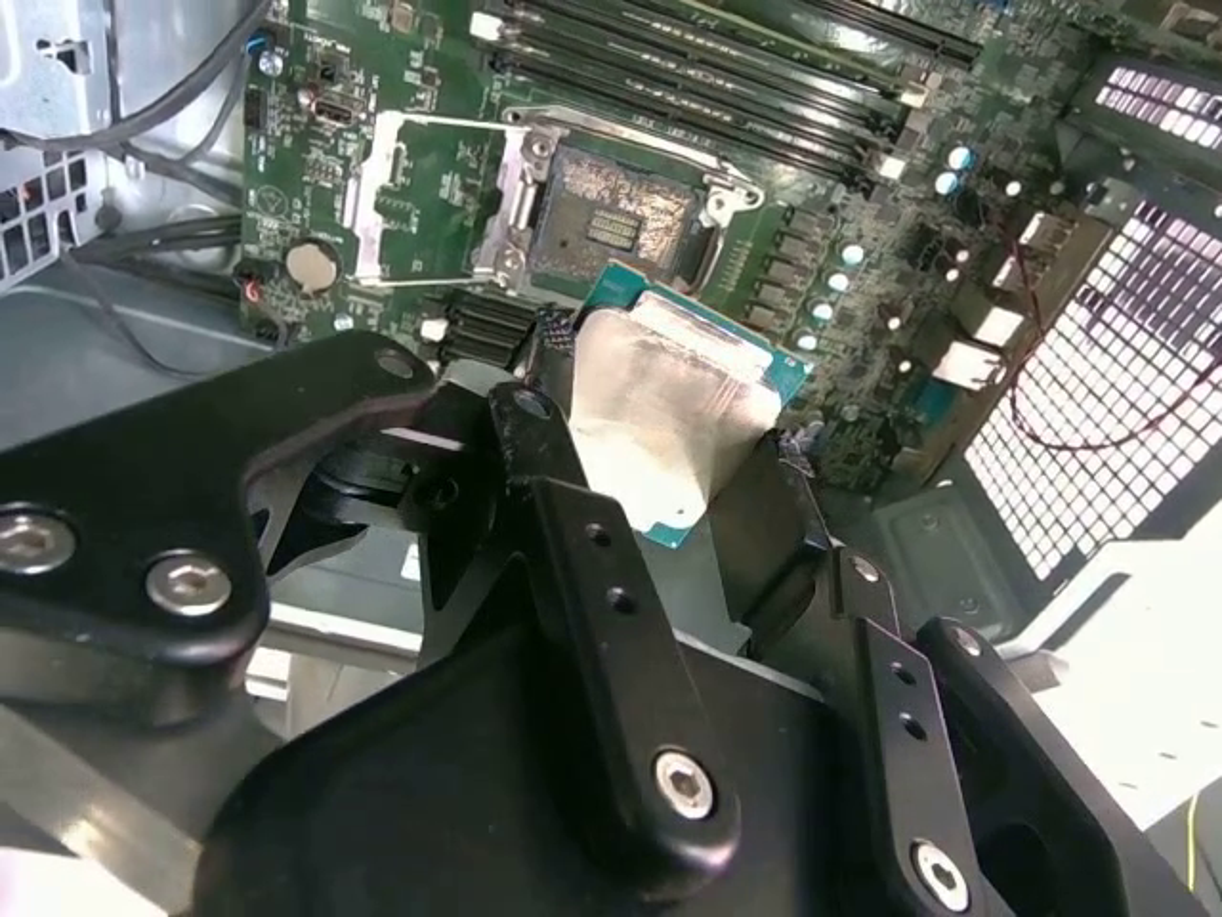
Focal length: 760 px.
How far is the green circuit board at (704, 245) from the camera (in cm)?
30.3
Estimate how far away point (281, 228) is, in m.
0.30
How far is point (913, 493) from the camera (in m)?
0.32
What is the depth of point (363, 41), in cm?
26.3
